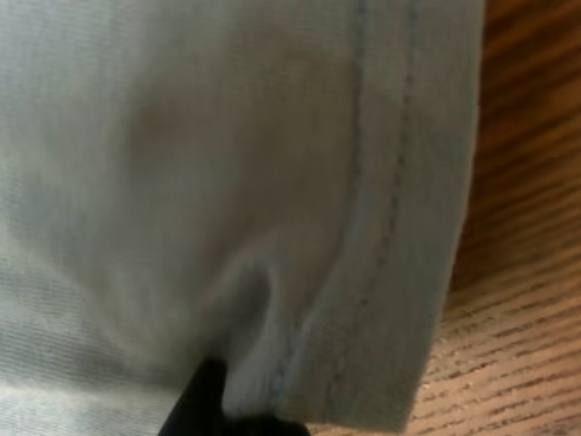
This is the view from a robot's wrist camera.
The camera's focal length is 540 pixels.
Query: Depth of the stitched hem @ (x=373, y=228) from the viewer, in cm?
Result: 8.3 cm
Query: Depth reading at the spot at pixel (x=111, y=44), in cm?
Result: 7.2 cm
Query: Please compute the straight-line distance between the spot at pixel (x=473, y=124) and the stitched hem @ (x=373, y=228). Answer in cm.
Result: 2.0 cm
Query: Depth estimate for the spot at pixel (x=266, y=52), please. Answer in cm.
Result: 7.3 cm
